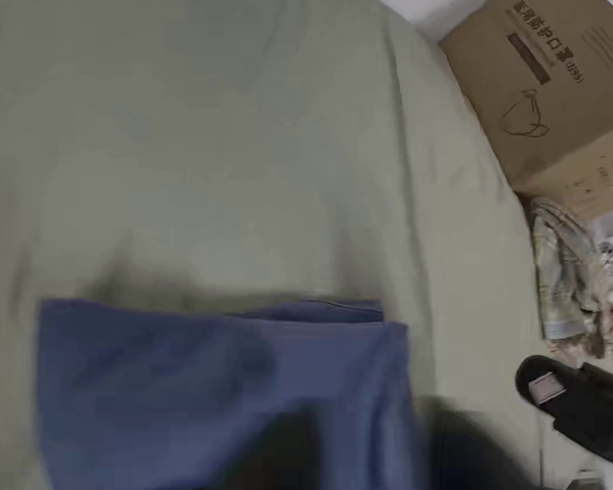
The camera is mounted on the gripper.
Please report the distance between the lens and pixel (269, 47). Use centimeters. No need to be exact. Approximately 44 cm.
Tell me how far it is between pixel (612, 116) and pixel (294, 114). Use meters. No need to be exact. About 0.77 m, straight-line.
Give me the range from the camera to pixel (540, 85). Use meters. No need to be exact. 0.68 m from the camera.
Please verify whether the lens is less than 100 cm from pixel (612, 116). yes
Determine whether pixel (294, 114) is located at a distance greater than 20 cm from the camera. yes
